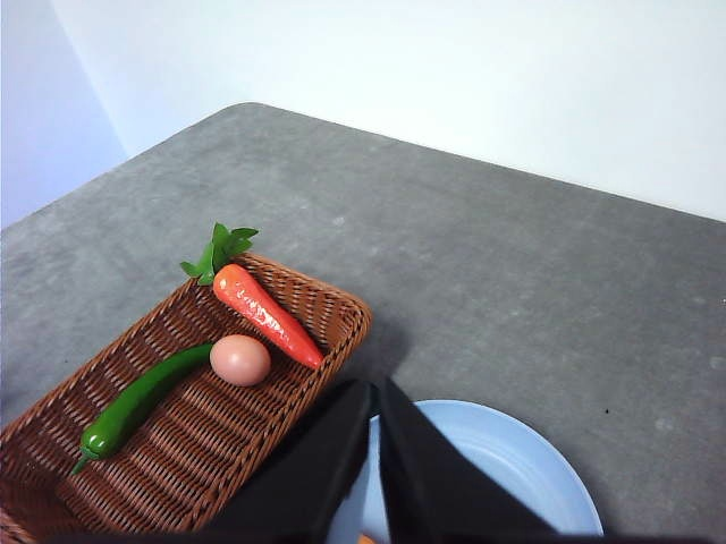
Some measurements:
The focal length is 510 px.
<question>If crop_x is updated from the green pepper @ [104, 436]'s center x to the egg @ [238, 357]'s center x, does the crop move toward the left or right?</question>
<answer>Right.</answer>
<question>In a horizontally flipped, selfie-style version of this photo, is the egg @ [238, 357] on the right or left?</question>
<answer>Right.</answer>
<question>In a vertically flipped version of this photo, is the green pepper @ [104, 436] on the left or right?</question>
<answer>Left.</answer>
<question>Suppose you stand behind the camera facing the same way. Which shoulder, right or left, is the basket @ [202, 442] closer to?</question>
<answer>Left.</answer>
